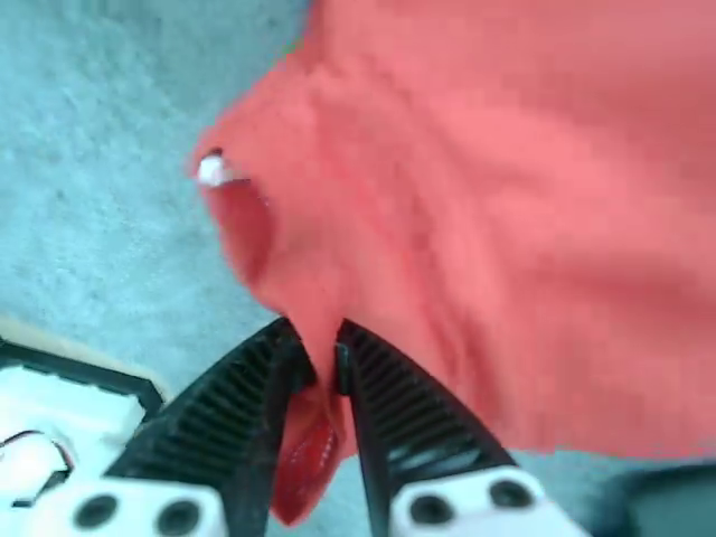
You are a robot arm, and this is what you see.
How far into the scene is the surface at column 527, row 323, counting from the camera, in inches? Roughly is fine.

6 in

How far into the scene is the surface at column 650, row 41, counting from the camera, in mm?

112 mm

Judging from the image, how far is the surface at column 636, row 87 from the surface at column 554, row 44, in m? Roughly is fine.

0.02 m

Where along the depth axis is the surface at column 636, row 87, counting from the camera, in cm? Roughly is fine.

12 cm

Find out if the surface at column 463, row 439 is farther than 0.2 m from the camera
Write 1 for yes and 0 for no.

0

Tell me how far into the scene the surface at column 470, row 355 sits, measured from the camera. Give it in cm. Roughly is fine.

16 cm

